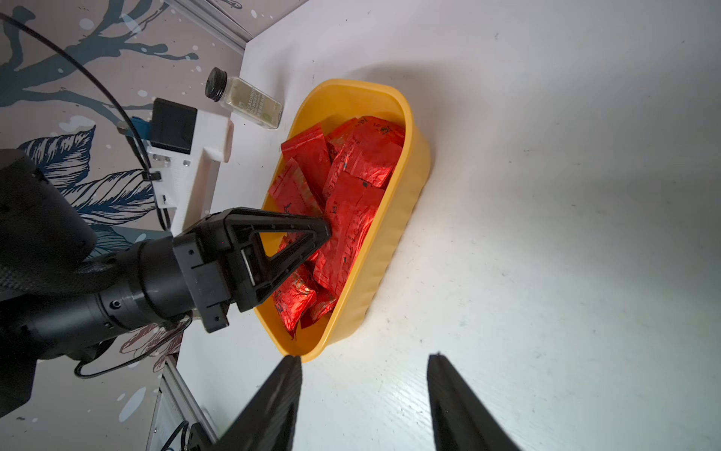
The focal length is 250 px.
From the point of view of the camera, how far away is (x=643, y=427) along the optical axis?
0.140 metres

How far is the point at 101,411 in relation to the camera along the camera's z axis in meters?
0.525

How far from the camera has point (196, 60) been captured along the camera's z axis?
0.569 m

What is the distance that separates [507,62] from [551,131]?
7.3cm

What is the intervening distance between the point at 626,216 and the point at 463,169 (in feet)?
0.356

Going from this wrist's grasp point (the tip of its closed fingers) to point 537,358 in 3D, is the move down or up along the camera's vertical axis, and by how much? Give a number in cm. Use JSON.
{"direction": "down", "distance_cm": 3.6}

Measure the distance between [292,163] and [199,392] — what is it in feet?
1.534

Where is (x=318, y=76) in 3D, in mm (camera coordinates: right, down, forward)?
(-66, -211, 389)

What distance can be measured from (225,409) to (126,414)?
354 millimetres

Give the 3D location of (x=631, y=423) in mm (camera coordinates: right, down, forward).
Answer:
(152, 106, 142)

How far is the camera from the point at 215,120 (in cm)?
18.1

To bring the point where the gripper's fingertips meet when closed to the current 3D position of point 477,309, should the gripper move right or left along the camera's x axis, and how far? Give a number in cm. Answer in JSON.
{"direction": "right", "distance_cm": 9.2}

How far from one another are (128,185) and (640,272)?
74.2cm

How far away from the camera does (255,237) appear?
0.193 metres

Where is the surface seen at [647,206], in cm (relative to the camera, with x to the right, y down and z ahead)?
(17.2, -0.9, 15.1)

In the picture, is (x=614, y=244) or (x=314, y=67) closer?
(x=614, y=244)

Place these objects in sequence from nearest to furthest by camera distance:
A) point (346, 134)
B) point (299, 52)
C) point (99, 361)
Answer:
point (346, 134) → point (299, 52) → point (99, 361)

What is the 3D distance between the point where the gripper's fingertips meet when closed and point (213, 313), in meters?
0.124

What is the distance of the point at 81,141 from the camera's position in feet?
1.510

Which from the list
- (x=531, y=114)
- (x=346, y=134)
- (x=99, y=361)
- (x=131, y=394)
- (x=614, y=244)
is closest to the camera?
(x=614, y=244)

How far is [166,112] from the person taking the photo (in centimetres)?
17.1

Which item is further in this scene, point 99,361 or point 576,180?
point 99,361

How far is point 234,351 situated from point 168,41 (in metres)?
0.597

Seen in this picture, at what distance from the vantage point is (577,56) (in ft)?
0.608

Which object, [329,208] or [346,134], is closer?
[329,208]

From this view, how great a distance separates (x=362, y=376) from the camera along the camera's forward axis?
257mm

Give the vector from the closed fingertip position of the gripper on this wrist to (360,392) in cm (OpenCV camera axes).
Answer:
(-0.1, 10.9, 16.1)
